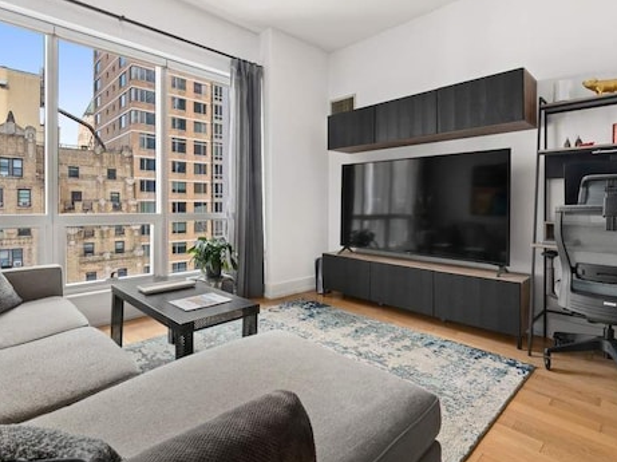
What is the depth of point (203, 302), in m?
2.008
